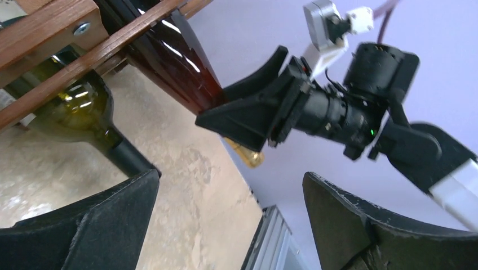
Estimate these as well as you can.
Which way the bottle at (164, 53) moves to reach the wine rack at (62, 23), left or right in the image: left.
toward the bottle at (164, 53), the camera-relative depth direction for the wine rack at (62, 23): farther
